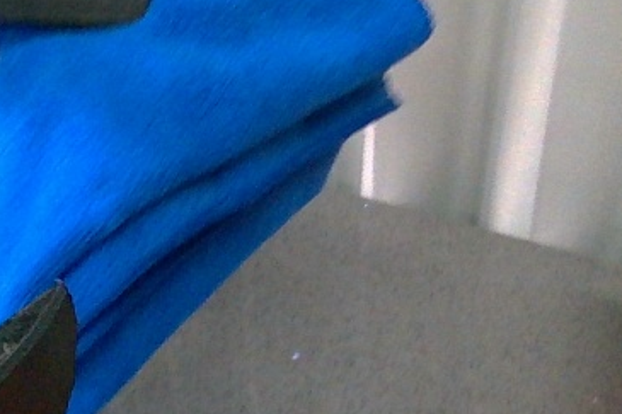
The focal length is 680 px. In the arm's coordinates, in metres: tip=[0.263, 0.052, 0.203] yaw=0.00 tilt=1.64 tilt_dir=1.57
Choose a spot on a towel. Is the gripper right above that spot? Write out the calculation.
Towel: at (176, 113)
Where the gripper would land: below the picture
Offset right in the picture ≈ -0.039 m
Offset up in the picture ≈ 0.085 m
Picture right, in the arm's axes = (cos(yaw), sin(yaw)) = (cos(0.00), sin(0.00)) = (1.000, 0.000)
Picture up, in the arm's axes = (-sin(yaw), cos(yaw)) = (0.000, 1.000)
Move = offset right × picture right + offset up × picture up = -0.039 × (1.000, 0.000) + 0.085 × (0.000, 1.000) = (-0.039, 0.085) m
Target = tip + move = (0.263, 0.052) + (-0.039, 0.085) = (0.224, 0.137) m
Distance to move = √((-0.039)² + 0.085²) = 0.094 m
Lined up (within 0.02 m)? 0.094 ≥ 0.02, so no
